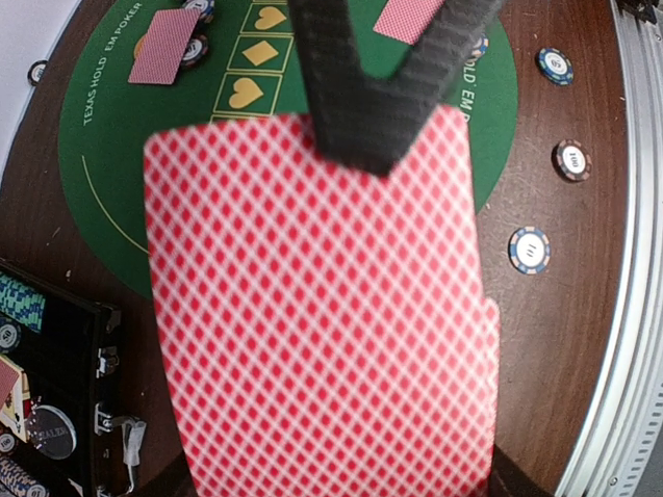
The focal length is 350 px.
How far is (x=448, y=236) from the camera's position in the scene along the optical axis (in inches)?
2.42

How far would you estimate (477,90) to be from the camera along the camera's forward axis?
274 millimetres

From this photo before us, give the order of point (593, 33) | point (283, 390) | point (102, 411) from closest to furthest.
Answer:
1. point (283, 390)
2. point (102, 411)
3. point (593, 33)

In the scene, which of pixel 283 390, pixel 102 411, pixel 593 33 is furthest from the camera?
pixel 593 33

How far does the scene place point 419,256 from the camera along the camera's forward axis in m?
0.061

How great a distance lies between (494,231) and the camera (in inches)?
10.45

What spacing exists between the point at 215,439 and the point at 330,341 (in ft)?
0.104

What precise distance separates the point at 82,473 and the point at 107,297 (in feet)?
0.559

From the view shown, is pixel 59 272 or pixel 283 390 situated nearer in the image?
pixel 283 390

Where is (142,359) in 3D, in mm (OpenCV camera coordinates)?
(-171, 98, 273)

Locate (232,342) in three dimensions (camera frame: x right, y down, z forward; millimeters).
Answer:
(-18, 17, 62)

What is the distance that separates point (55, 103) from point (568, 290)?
57.8 cm

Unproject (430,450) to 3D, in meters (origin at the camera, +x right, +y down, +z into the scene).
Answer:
(0.020, 0.040, 0.060)

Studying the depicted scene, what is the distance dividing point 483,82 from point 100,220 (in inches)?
14.88

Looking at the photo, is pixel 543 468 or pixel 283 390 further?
pixel 543 468

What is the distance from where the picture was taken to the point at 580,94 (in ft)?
0.889

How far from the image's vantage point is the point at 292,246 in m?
0.061

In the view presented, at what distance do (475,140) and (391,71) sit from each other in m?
0.095

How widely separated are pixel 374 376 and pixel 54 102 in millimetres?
463

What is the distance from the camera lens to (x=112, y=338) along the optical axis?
25.5 centimetres

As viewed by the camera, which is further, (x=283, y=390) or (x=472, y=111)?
(x=472, y=111)

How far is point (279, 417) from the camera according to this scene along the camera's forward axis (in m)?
0.061

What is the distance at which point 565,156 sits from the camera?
26.1 cm
